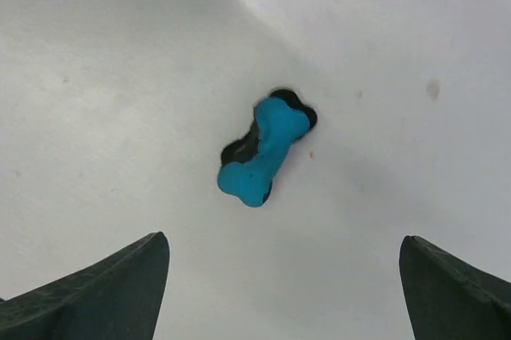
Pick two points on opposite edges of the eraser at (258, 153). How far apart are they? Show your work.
True size: about 8.2 cm
Edges: (231, 195), (296, 95)
Apparent size = sqrt((296 - 231)^2 + (195 - 95)^2) = 119 px
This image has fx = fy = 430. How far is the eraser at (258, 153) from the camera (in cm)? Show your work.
Depth = focal length * true size / apparent size = 430 * 8.2 / 119 = 29.6 cm
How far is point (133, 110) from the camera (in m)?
0.285
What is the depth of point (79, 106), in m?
0.281
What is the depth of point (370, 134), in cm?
30.5
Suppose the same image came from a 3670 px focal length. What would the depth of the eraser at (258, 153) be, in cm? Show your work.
Depth = focal length * true size / apparent size = 3670 * 8.2 / 119 = 252.9 cm
